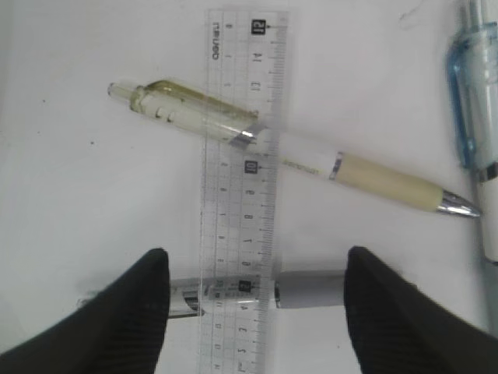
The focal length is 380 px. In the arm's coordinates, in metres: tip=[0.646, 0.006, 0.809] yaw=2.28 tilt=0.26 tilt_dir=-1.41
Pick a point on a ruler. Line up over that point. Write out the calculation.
Ruler: pixel (246, 40)
Going straight down, the gripper lands at: (277, 227)
Error right in the picture ~ -0.014 m
Error up in the picture ~ 0.075 m
Picture right, in the arm's axes = (cos(yaw), sin(yaw)) = (cos(2.28), sin(2.28)) = (-0.651, 0.759)
Picture up, in the arm's axes = (-sin(yaw), cos(yaw)) = (-0.759, -0.651)
Move = error right * picture right + error up * picture up = -0.014 * (-0.651, 0.759) + 0.075 * (-0.759, -0.651) = (-0.048, -0.059) m
Target = tip + move = (0.646, 0.006) + (-0.048, -0.059) = (0.598, -0.053) m
Distance to move = sqrt((-0.048)**2 + (-0.059)**2) = 0.076 m
Lined up before the move (within 0.02 m)? 0.076 >= 0.02, so no
